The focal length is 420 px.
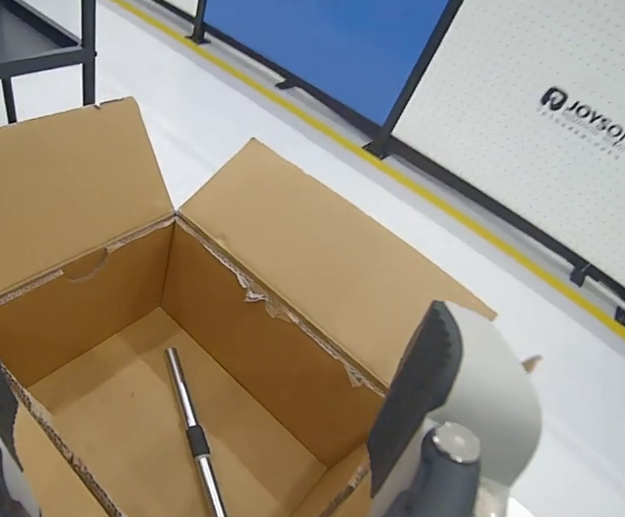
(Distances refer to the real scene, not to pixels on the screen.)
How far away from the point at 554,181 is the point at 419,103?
722mm

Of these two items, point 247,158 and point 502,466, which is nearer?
point 502,466

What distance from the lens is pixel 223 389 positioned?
47.1cm

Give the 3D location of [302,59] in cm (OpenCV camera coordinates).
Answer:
(-7.3, -109.6, 249.0)

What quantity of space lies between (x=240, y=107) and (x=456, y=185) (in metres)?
1.216

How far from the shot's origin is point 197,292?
1.511 feet

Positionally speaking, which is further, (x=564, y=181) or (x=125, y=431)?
(x=564, y=181)

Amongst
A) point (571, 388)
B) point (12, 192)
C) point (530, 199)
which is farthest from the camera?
point (530, 199)

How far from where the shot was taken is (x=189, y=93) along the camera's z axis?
2213mm

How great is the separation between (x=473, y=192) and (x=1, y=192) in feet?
7.753

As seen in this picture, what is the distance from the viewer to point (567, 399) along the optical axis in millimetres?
1666

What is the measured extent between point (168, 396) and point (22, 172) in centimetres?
27.2

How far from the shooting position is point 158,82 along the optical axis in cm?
219.1

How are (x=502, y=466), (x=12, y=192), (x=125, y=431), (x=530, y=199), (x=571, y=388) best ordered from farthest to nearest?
(x=530, y=199) → (x=571, y=388) → (x=125, y=431) → (x=12, y=192) → (x=502, y=466)

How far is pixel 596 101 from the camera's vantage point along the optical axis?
6.527 ft

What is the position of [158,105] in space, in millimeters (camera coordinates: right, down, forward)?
(-765, -736, 2026)

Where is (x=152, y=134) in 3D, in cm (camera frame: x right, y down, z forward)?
(-71.1, -52.4, 180.1)

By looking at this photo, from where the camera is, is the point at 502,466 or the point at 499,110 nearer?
the point at 502,466

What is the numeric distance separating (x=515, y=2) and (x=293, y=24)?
3.531 ft

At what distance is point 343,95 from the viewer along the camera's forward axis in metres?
2.478

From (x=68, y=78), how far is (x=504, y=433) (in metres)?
2.418

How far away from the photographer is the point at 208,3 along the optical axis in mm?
2592

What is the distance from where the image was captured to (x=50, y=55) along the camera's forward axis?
0.650m
